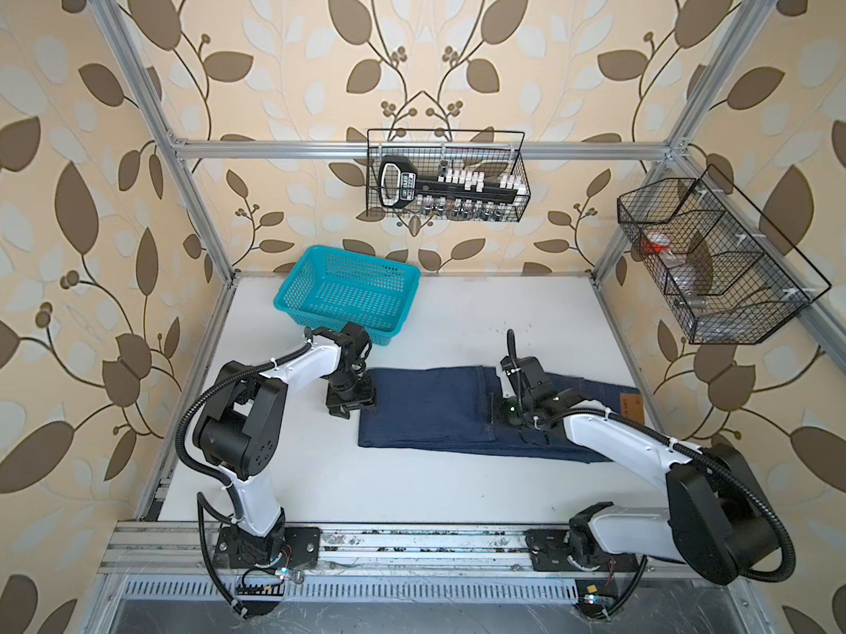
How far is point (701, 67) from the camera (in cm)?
81.1
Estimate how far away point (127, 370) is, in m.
0.814
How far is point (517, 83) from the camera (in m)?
0.834
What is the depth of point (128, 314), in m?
0.807
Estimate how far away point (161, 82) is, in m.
0.838
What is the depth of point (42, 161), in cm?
60.6
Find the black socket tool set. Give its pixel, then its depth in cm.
(447, 192), 86.0 cm
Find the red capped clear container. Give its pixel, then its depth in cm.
(658, 242), 82.3 cm
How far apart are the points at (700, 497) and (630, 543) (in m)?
0.201
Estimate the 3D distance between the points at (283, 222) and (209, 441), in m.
0.753
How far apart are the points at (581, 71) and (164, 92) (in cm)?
89.6
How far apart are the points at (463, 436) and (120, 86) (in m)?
1.038
